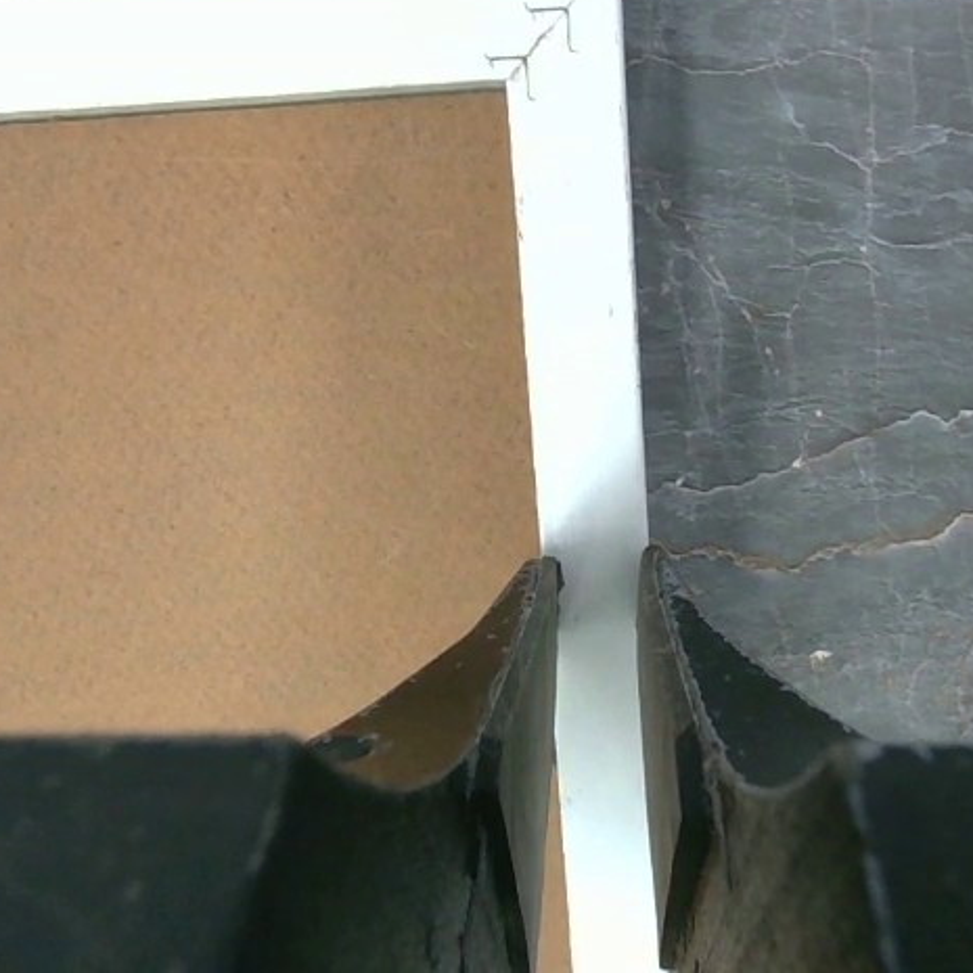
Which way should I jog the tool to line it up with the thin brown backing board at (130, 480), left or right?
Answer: My answer: left.
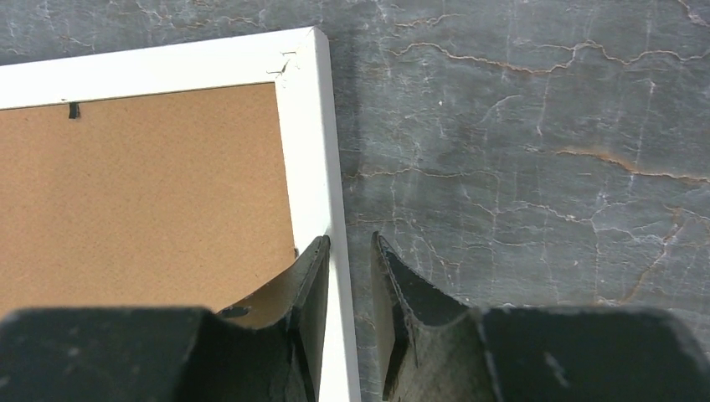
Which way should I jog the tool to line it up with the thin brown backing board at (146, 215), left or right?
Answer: My answer: left.
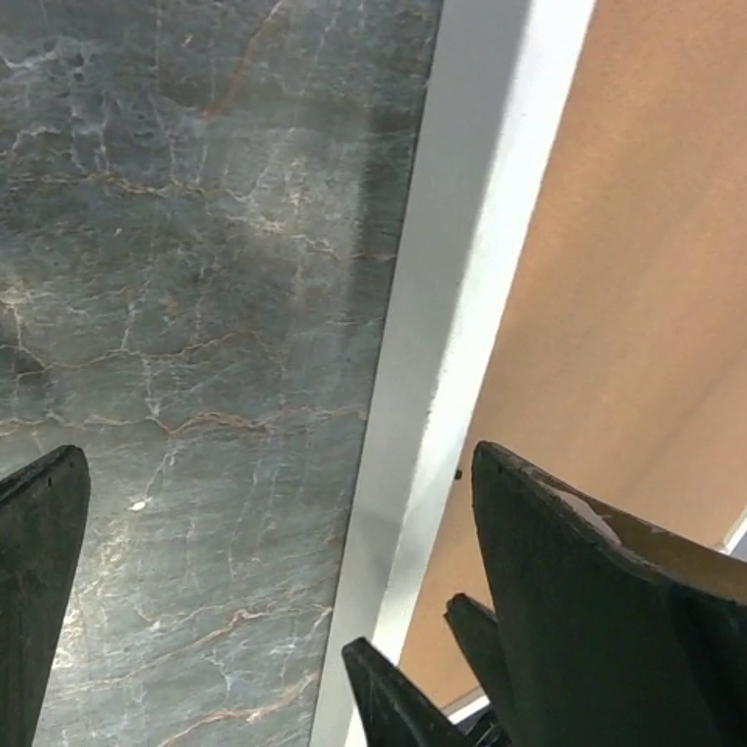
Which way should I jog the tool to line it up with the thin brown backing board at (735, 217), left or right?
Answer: My answer: right.
